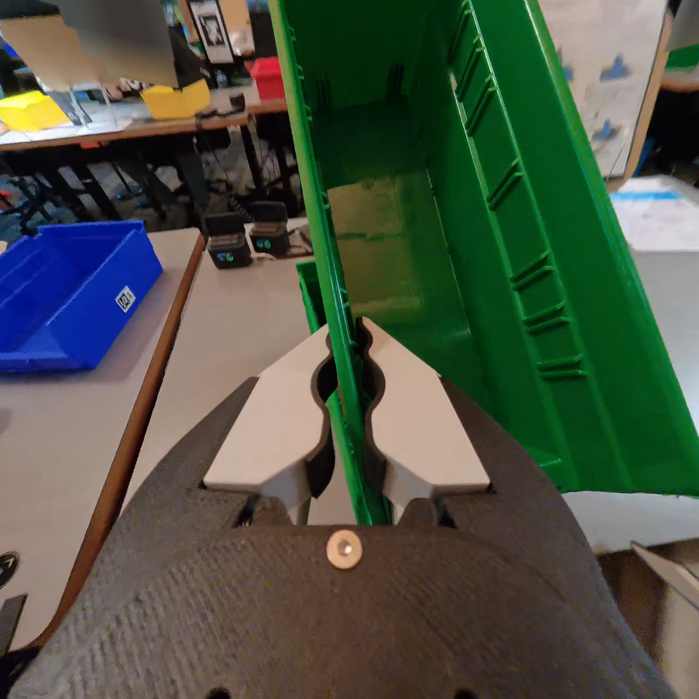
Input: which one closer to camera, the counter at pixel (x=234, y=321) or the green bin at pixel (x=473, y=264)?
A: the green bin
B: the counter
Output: A
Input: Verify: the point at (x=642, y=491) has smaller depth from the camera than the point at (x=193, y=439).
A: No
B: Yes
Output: A
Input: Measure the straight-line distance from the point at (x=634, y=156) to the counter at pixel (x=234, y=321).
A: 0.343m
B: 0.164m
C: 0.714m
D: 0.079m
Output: C
